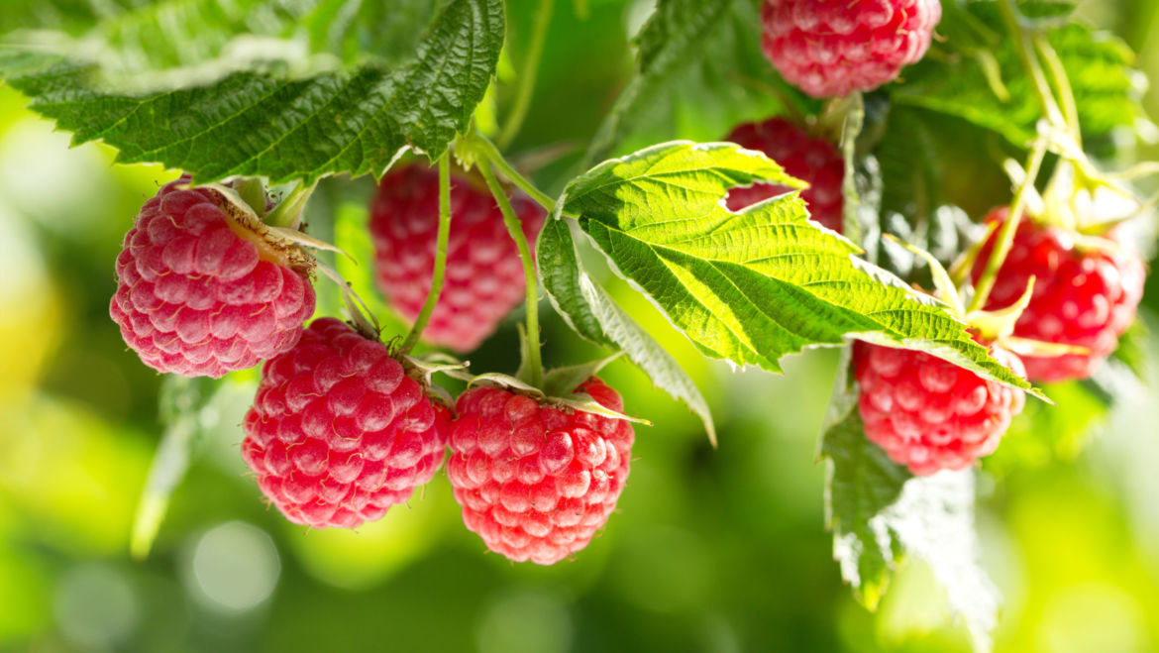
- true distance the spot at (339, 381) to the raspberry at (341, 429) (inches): 0.2
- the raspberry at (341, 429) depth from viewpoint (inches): 5.2
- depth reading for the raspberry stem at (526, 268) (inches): 5.3
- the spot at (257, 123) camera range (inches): 4.8
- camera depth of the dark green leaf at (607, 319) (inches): 5.2
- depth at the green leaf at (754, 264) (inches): 5.0
